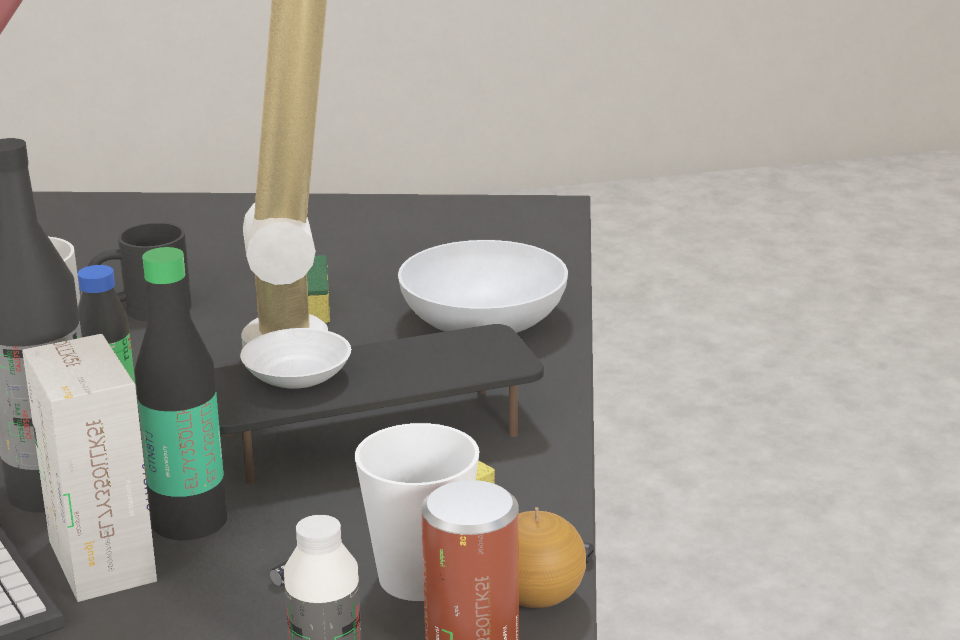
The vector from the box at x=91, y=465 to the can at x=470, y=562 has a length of 0.29 m.
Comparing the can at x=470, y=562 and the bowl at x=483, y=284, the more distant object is the bowl.
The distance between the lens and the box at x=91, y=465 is 1.23 m.
